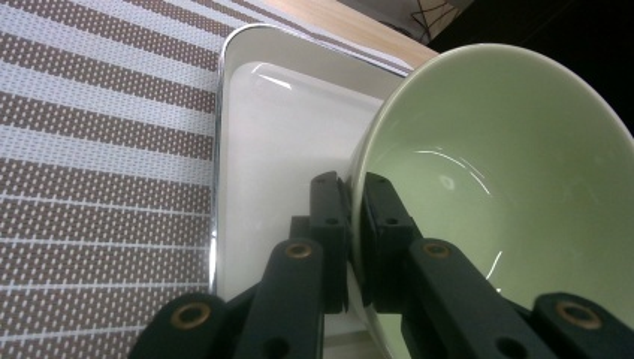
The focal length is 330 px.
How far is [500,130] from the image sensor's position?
0.160 metres

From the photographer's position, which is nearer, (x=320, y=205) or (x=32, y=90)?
(x=320, y=205)

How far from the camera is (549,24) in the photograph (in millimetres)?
1051

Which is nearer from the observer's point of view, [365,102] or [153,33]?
[153,33]

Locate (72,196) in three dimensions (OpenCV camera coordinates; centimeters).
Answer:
(-7.9, 0.5, 10.4)

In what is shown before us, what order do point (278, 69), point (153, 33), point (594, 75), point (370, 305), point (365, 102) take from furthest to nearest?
point (594, 75) > point (365, 102) > point (278, 69) > point (153, 33) > point (370, 305)

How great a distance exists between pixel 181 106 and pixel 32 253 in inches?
2.81

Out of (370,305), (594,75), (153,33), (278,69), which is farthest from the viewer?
(594,75)

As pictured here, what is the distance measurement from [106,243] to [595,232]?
0.636ft

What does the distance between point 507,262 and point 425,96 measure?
103mm

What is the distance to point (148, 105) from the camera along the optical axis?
128 mm

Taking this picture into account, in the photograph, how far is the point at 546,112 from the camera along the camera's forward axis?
14.0 cm

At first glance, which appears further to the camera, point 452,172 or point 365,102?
point 365,102

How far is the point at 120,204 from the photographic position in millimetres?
110

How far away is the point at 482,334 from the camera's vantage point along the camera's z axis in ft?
0.159

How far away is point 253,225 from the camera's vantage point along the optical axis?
13.1 centimetres

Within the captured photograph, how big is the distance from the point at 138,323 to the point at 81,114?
2.95 inches

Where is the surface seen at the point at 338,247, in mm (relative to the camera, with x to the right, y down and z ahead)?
(5, 16, 76)

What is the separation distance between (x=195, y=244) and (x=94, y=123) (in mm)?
56

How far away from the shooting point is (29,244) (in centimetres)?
9.5

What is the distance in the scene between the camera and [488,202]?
17.3 centimetres

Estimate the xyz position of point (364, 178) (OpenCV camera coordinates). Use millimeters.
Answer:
(13, 0, 91)

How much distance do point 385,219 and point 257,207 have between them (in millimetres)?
70
